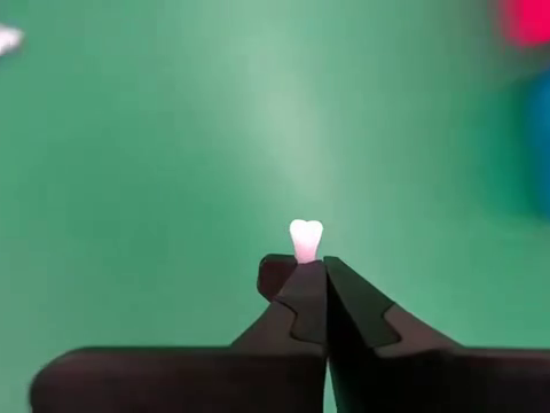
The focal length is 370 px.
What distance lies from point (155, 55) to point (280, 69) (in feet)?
0.25

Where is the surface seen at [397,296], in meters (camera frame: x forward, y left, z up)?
(0.262, -0.087, -0.064)

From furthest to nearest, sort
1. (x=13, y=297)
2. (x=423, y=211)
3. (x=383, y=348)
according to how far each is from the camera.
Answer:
(x=423, y=211) → (x=13, y=297) → (x=383, y=348)

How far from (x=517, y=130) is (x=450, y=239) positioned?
0.324ft

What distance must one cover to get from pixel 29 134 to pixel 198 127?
0.305 feet

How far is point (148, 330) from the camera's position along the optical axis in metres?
0.23

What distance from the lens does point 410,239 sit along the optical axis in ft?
0.86

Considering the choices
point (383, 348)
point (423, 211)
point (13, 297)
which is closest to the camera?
point (383, 348)

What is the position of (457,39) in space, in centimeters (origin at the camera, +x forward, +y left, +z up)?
(26.5, -13.3, 12.1)

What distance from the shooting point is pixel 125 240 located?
223mm

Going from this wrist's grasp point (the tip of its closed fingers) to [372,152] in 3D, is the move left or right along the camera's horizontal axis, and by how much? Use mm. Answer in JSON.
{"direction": "right", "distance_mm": 54}

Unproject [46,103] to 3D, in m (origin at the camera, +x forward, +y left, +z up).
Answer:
(0.212, 0.129, 0.058)

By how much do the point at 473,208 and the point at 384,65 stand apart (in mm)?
124

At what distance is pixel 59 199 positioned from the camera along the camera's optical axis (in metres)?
0.21

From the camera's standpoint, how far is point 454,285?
0.27m

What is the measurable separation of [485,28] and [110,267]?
1.004 feet

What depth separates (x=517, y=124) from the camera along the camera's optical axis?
27.5 cm

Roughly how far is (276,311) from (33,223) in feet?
0.65

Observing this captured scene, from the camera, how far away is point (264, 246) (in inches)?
9.49

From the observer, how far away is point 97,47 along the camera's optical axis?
0.22 meters

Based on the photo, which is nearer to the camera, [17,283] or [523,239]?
[17,283]

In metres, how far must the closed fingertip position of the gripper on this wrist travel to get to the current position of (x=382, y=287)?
0.17

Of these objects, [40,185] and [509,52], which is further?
[509,52]

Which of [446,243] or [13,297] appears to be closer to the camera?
[13,297]

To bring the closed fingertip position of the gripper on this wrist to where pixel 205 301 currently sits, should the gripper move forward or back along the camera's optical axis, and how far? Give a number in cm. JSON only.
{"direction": "forward", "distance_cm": 12.6}

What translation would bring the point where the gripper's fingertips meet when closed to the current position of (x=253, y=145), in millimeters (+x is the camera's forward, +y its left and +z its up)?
(129, 27, 58)

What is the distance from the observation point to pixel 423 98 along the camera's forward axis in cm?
26.3
